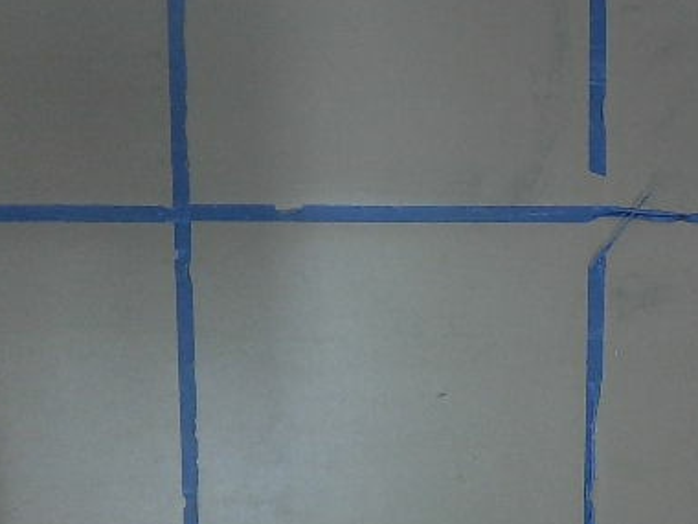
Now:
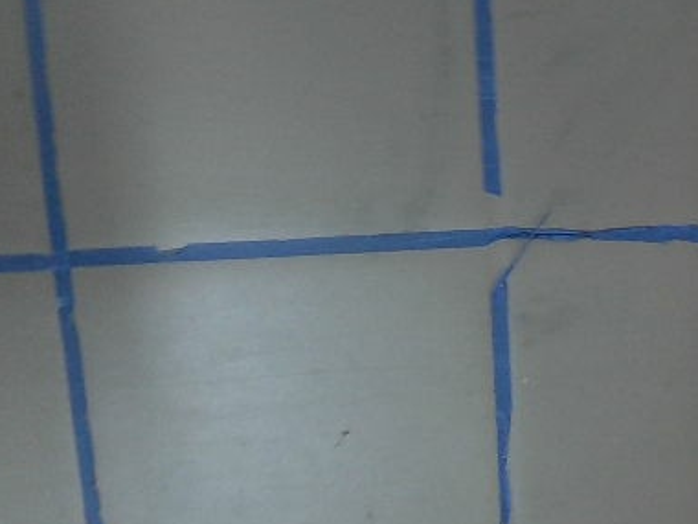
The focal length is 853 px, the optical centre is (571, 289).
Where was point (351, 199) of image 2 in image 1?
[464, 171]
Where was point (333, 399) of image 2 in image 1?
[431, 362]
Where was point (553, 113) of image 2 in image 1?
[659, 101]
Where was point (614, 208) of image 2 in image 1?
out of view
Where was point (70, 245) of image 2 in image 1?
[192, 199]
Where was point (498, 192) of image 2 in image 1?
[602, 172]
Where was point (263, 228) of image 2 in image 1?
[378, 194]
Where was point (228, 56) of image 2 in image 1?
[359, 30]
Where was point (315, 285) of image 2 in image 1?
[422, 251]
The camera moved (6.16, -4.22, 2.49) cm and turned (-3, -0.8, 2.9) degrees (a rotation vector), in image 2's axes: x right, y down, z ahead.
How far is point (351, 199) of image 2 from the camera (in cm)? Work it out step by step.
In image 1: (464, 171)
Lens distortion: small
Without the rotation = (464, 171) rotated by (3, 0.8, -2.9) degrees = (468, 131)
Shift in x = 468 - 351 = 117 px
Pixels from centre = 468 - 571 = -103 px
Depth = (focal length × move right - pixels from centre × move ahead) / shift = (853 × 6.16 - (-103) × 2.49) / 117 = (5254.48 - (-256.47)) / 117 = 5510.95 / 117 = 47.1 cm
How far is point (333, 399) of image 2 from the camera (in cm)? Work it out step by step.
In image 1: (431, 362)
Lens distortion: small
Without the rotation = (431, 362) rotated by (3, 0.8, -2.9) degrees = (446, 324)
Shift in x = 446 - 333 = 113 px
Pixels from centre = 446 - 571 = -125 px
Depth = (focal length × move right - pixels from centre × move ahead) / shift = (853 × 6.16 - (-125) × 2.49) / 113 = (5254.48 - (-311.25)) / 113 = 5565.73 / 113 = 49.3 cm
